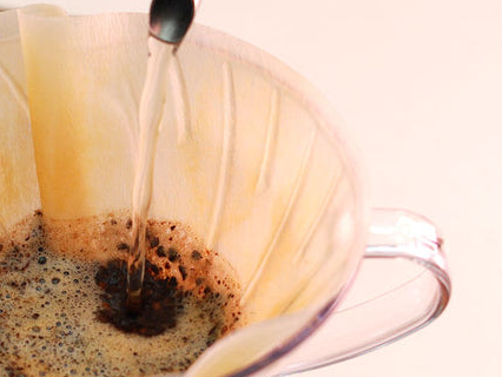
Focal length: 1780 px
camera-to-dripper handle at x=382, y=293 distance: 0.405m.
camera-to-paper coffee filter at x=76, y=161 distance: 0.407m.
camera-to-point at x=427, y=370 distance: 0.477m.
